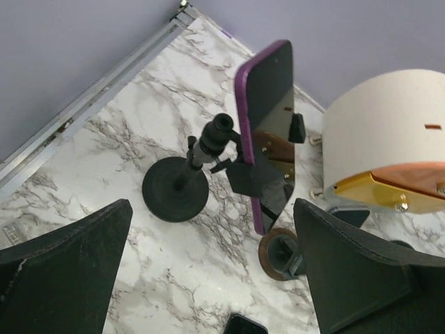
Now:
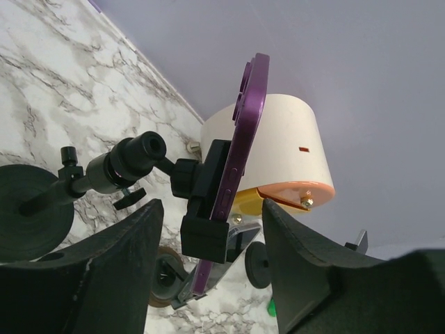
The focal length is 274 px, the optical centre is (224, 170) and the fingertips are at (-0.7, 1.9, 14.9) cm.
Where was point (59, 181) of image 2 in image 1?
[187, 160]
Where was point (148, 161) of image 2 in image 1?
[221, 133]
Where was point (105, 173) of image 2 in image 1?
[201, 147]
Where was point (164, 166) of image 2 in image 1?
[233, 137]
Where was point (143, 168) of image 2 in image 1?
[221, 139]
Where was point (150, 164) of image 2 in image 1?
[224, 136]
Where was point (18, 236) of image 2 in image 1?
[173, 203]
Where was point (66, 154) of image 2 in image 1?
[189, 141]
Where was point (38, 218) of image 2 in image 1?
[184, 192]
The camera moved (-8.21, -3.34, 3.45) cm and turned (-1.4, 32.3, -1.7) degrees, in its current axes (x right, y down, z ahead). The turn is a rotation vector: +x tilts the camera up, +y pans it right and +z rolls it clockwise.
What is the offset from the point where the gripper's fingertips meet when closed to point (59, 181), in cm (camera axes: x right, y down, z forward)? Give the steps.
Match in image 1: (187, 160)
Lens distortion: small
Without the rotation = (187, 160) rotated by (1.4, -32.3, 1.7) degrees = (-5, 145)
Shift in x = -5 - 59 = -64 px
Pixels from centre = -5 - 224 = -229 px
Depth = (focal length · move right - pixels from centre · move ahead) / shift = (274 · (-8.21) - (-229) · 3.45) / (-64) = (-2249.54 - (-790.05)) / (-64) = -1459.49 / (-64) = 22.8 cm
Right of the camera ≈ -14.0 cm
Down from the camera ≈ 1.0 cm
Offset = (right, down, depth) - fingertips = (-14.0, 1.0, 22.8) - (-0.7, 1.9, 14.9) = (-13.3, -0.9, 7.9) cm
Between the fingers? no
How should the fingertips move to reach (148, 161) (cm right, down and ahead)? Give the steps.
Match in image 1: (221, 133)
Lens distortion: small
Without the rotation = (221, 133) rotated by (1.4, -32.3, 1.7) degrees = (48, 116)
Shift in x = 48 - 148 = -100 px
Pixels from centre = 48 - 224 = -176 px
Depth = (focal length · move right - pixels from centre · move ahead) / shift = (274 · (-8.21) - (-176) · 3.45) / (-100) = (-2249.54 - (-607.2)) / (-100) = -1642.34 / (-100) = 16.4 cm
Right of the camera = (x - centre x) · depth / focal length = (148 - 224) · 16.4 / 274 = -4.5 cm
Down from the camera = (y - centre y) · depth / focal length = (161 - 170) · 16.4 / 274 = -0.5 cm
Offset = (right, down, depth) - fingertips = (-4.5, -0.5, 16.4) - (-0.7, 1.9, 14.9) = (-3.8, -2.4, 1.5) cm
Between the fingers? no
